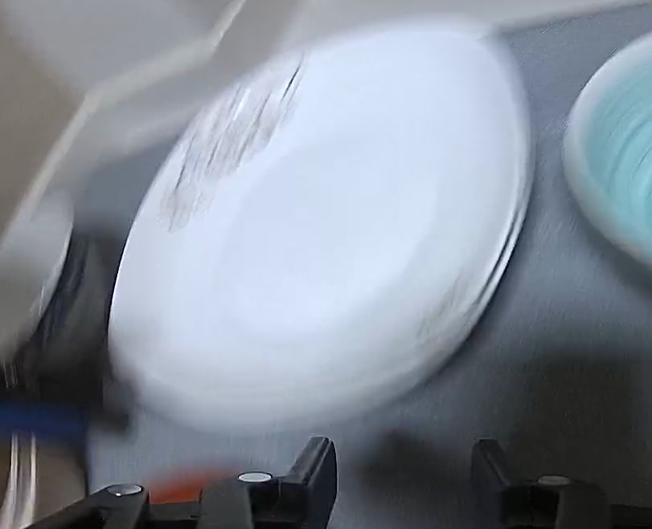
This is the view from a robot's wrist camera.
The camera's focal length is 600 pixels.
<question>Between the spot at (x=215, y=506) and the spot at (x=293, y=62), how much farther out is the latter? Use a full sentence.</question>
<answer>From the camera, the spot at (x=293, y=62) is more distant than the spot at (x=215, y=506) by 10.4 in.</answer>
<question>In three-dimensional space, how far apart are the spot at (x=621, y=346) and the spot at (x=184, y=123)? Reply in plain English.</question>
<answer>Straight-line distance, the spot at (x=621, y=346) to the spot at (x=184, y=123): 14.5 in.</answer>
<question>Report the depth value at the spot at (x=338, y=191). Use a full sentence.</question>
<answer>The distance from the camera to the spot at (x=338, y=191) comes out to 11.8 in.</answer>
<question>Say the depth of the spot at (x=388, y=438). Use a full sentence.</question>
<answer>Relative to the camera, the spot at (x=388, y=438) sits at a depth of 8.8 in.</answer>
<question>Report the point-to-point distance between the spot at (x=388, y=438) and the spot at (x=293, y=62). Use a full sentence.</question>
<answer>The real-world distance between the spot at (x=388, y=438) and the spot at (x=293, y=62) is approximately 9.1 in.</answer>
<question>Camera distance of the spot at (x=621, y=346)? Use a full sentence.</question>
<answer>The camera sees the spot at (x=621, y=346) at a depth of 7.5 in.</answer>
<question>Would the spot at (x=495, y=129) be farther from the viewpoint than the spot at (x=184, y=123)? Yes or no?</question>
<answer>No.</answer>
